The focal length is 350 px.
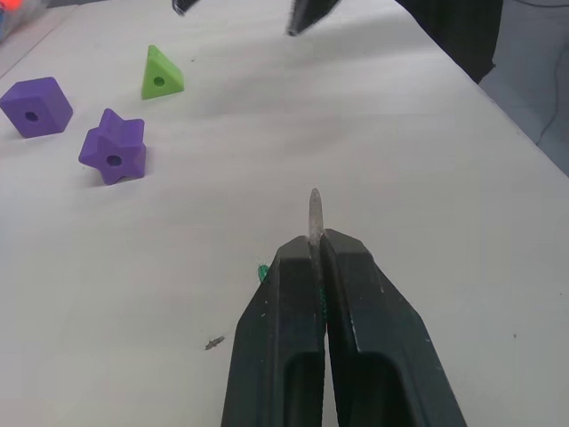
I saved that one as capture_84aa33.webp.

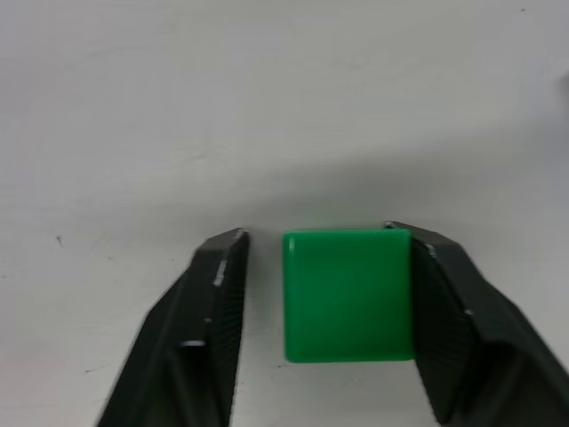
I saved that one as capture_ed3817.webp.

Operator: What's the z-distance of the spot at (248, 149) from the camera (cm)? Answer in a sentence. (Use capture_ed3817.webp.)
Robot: Relative to the camera, the spot at (248, 149) sits at a depth of 9.8 centimetres.
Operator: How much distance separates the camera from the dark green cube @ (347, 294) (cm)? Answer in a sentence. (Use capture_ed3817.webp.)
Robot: The photo places the dark green cube @ (347, 294) at a depth of 8.0 centimetres.
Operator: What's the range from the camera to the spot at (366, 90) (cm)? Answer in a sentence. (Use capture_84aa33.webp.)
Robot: From the lens, the spot at (366, 90) is about 24.1 centimetres away.
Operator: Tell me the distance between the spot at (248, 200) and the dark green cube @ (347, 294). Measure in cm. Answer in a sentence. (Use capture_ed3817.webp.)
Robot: Going straight from the spot at (248, 200) to the dark green cube @ (347, 294) covers 3.7 centimetres.
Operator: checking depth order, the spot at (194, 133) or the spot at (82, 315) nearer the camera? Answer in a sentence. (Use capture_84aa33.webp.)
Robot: Looking at the spot at (194, 133) and the spot at (82, 315), the camera sits closer to the spot at (82, 315).
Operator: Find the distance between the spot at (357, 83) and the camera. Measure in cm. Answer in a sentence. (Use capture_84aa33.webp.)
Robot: Judging by eye, the spot at (357, 83) is 25.0 centimetres from the camera.
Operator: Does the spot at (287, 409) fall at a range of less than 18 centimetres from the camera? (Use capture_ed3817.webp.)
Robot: Yes
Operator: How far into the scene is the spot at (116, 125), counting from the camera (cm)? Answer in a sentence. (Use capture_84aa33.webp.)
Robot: The spot at (116, 125) has a depth from the camera of 19.4 centimetres.
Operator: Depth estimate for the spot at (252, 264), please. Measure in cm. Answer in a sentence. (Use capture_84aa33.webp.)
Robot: The distance from the camera to the spot at (252, 264) comes out to 14.8 centimetres.
